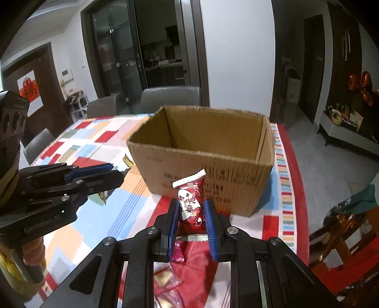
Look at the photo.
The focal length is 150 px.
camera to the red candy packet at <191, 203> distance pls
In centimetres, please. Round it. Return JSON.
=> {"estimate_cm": 12}
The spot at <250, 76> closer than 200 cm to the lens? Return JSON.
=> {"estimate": true}
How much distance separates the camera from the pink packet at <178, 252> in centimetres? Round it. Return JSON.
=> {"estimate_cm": 21}
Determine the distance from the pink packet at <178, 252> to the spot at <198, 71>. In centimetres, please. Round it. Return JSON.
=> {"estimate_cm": 142}
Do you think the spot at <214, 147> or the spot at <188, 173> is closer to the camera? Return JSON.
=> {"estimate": "spot at <188, 173>"}
